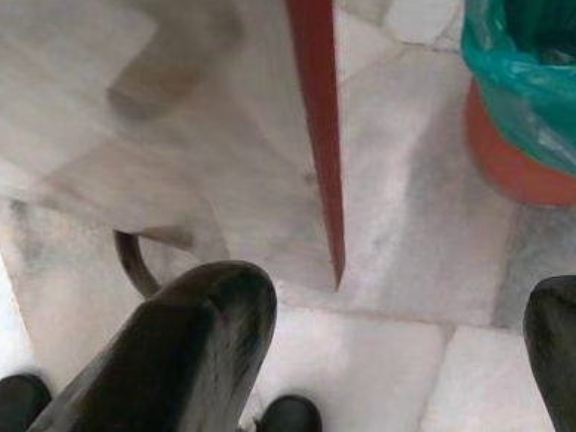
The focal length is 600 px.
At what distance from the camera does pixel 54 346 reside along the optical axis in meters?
0.676

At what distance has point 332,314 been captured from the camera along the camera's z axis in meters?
0.643

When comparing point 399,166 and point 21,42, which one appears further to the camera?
point 399,166

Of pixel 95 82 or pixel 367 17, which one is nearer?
pixel 95 82

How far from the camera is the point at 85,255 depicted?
686mm

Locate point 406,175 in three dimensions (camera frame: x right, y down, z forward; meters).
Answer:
(0.131, -0.044, 0.657)

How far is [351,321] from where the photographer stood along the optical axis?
638 millimetres

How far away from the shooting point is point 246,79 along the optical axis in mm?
110

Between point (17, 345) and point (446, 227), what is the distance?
0.491 m

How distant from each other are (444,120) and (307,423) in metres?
0.362

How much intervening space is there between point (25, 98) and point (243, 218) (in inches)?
3.68

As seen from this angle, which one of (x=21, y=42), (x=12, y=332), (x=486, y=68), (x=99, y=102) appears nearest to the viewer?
(x=21, y=42)

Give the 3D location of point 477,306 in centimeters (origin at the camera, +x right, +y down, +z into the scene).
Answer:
(20.4, 9.9, 62.2)

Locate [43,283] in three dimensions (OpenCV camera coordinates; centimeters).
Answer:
(-27.0, 7.7, 68.9)

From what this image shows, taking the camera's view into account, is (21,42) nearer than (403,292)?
Yes

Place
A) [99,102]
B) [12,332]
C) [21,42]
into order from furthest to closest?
[12,332] → [99,102] → [21,42]

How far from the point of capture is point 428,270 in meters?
0.636

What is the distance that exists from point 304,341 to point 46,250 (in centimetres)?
30.6

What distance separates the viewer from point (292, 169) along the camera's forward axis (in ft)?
0.495

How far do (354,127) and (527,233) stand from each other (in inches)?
8.83

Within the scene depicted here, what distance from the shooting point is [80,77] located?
0.136 m

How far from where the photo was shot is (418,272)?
2.090ft

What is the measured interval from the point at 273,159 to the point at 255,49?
54 mm
